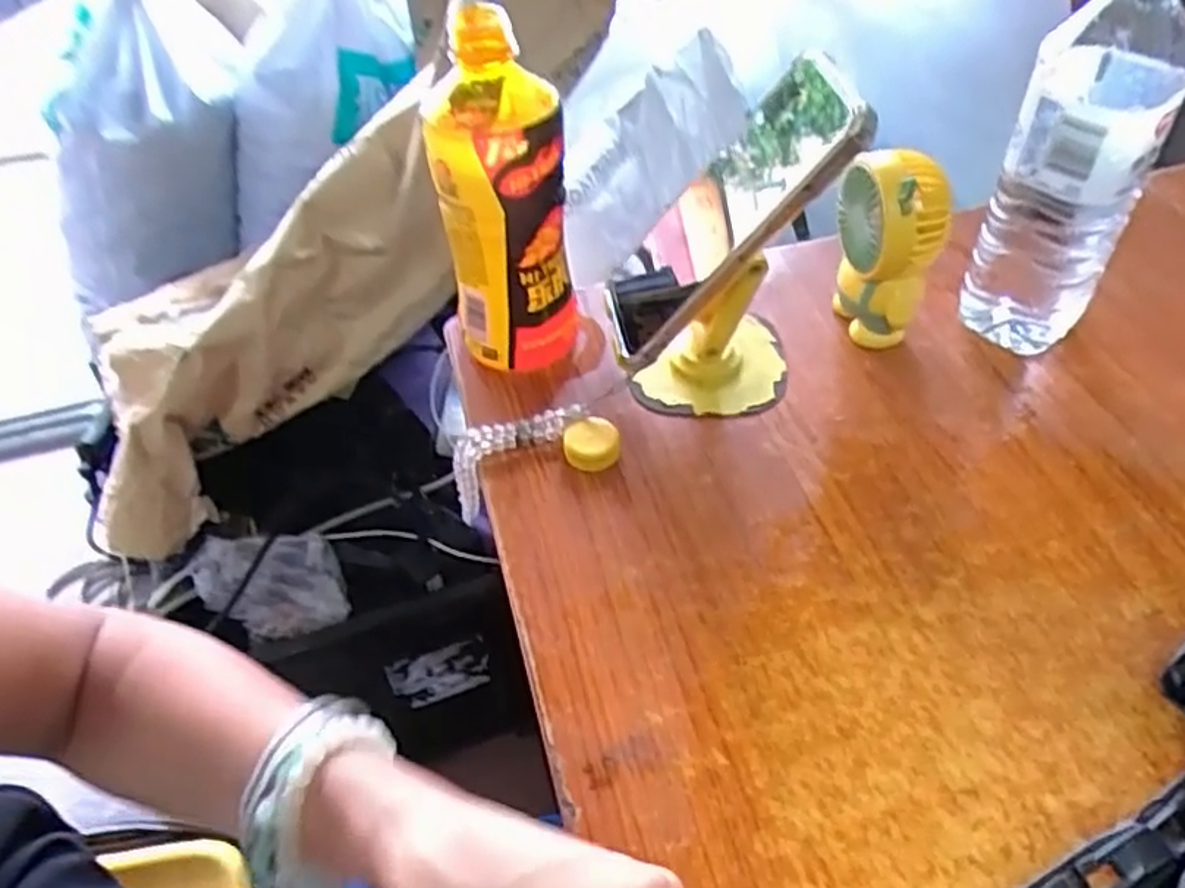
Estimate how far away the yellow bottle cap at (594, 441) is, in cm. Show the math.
Endpoints: (561, 444), (620, 444)
True span ≈ 3.1 cm
Span in the image = 620 - 561 = 59 px
Focal length ≈ 870 px
Distance from the camera = focal length × true span / span in the image = 870 × 3.1 / 59 = 45.7 cm
